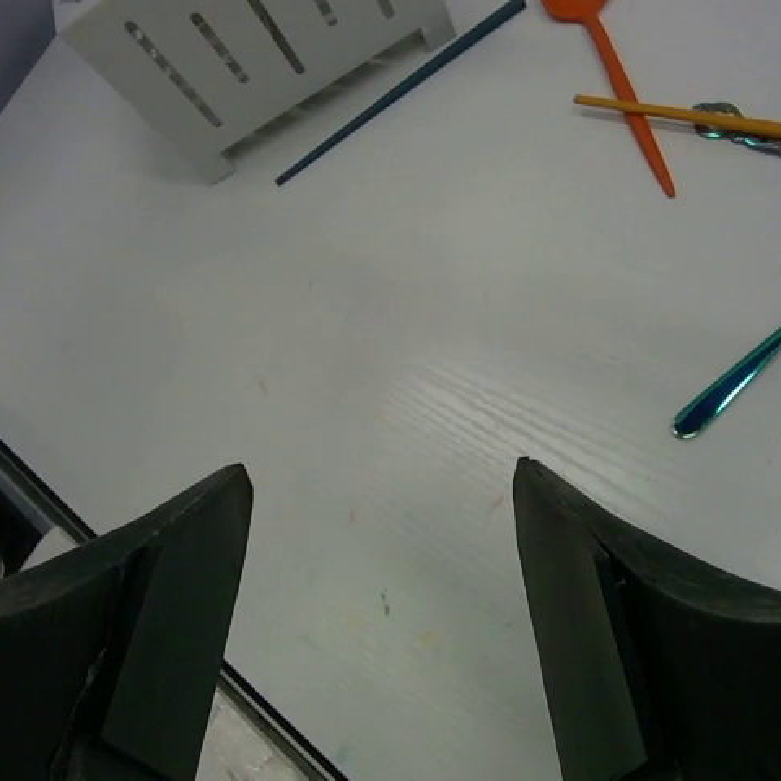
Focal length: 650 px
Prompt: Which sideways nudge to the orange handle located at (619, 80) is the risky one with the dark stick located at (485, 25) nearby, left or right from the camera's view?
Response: left

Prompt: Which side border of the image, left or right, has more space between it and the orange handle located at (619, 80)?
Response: left

